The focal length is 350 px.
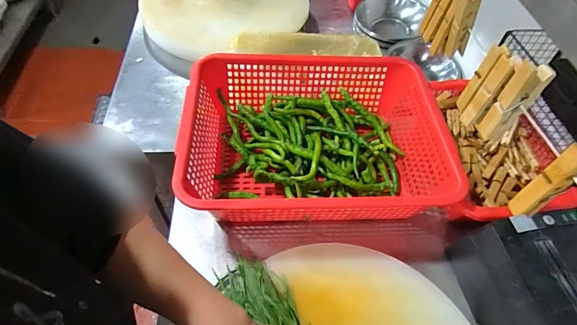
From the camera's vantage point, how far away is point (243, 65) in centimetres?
60.1

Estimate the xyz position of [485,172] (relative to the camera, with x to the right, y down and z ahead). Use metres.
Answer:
(0.324, 0.017, 0.569)

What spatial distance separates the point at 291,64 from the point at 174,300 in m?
0.422

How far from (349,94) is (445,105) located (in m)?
0.170

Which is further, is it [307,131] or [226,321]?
[307,131]

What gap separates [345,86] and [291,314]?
16.00 inches

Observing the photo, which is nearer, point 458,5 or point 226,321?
point 458,5

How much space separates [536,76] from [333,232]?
1.222 ft

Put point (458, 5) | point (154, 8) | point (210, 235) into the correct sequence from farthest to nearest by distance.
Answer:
point (154, 8)
point (210, 235)
point (458, 5)

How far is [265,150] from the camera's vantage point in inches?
22.67

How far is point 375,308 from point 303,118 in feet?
1.094

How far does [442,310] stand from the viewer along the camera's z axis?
44.6 centimetres

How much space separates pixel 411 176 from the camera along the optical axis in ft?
1.903

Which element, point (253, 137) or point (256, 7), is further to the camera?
point (256, 7)

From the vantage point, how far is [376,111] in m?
0.683

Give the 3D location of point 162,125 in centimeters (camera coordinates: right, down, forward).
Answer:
(-28.7, -8.5, 79.0)

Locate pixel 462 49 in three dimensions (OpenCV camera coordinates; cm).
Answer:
(15.6, -10.1, 31.2)

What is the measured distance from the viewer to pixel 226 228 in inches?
21.12

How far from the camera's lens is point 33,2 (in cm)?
211.7

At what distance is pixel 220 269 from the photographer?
19.06 inches

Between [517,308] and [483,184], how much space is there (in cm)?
22.4

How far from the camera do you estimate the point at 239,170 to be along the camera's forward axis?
58.2 cm

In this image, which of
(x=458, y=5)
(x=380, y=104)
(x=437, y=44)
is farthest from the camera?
(x=380, y=104)
